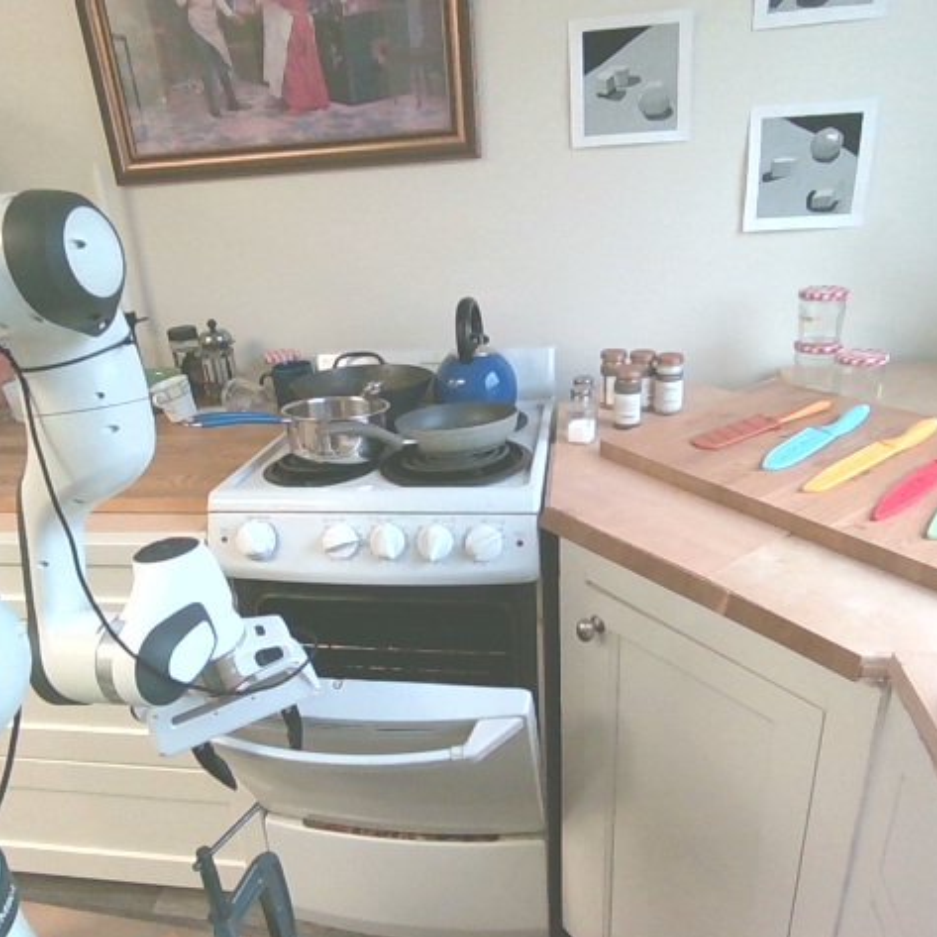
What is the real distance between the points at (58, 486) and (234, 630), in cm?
25.6
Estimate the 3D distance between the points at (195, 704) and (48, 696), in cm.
16.1
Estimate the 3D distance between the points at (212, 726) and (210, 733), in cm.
1.1
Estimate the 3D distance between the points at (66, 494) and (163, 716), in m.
0.308
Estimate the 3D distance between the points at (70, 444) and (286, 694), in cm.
40.4
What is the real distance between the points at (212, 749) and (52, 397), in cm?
47.7
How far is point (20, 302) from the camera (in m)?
0.577
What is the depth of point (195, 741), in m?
0.908
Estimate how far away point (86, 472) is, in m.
0.696
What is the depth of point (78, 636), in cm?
77.0
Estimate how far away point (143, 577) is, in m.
0.791
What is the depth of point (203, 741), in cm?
92.0
